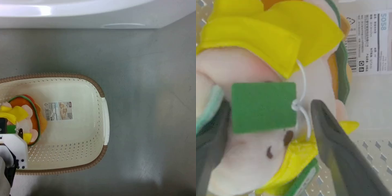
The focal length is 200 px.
(1) I want to know how far the point at (388, 141) is from the camera. (in inches) Just the number.
Solution: 8.9
(2) What's the depth to the point at (322, 65) (inches)? Just the number.
Solution: 4.9
(3) Range to the point at (381, 5) (inches)? Just the number.
Solution: 7.8
(4) What depth does the camera see the point at (389, 43) at (inches)? Just the number.
Solution: 8.2
(5) I want to know how far the point at (373, 139) is from the camera. (in inches) Just the number.
Solution: 9.1
